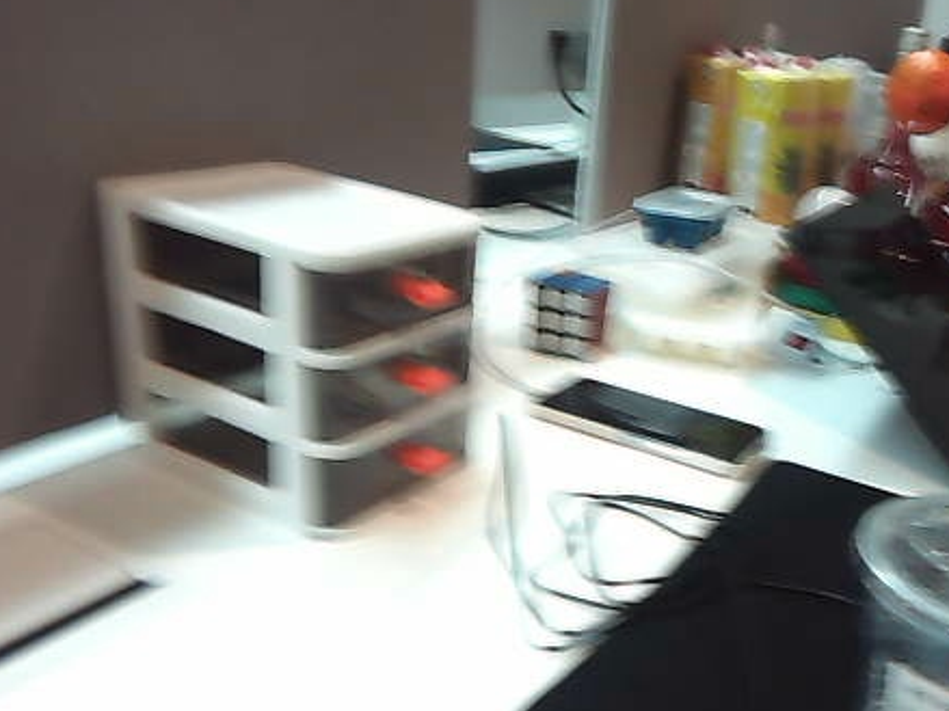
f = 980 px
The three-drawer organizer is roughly 19.5 centimetres across.
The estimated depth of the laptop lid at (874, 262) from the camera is 71.3 centimetres.
